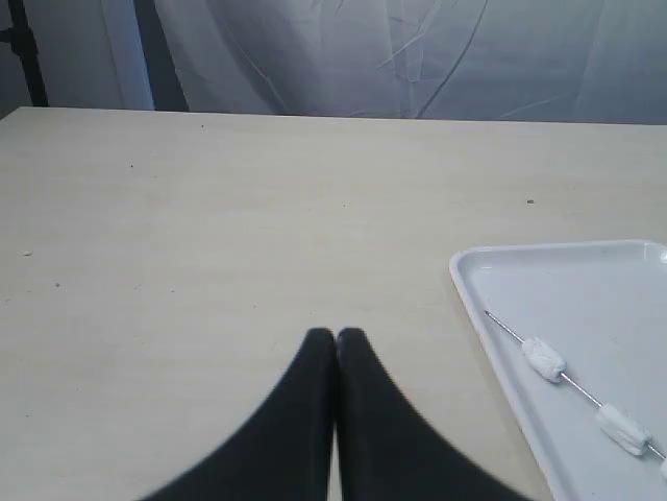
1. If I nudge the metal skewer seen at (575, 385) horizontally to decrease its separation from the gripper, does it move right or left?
left
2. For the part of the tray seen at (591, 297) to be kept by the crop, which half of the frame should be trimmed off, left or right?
left
